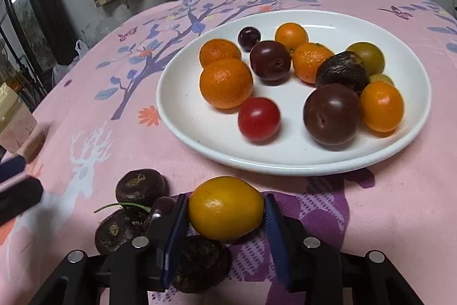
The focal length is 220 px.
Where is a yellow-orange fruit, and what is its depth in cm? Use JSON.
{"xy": [226, 208], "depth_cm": 10.5}
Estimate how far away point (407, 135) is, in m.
0.098
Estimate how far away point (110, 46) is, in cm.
45.8
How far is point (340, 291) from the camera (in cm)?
5.1
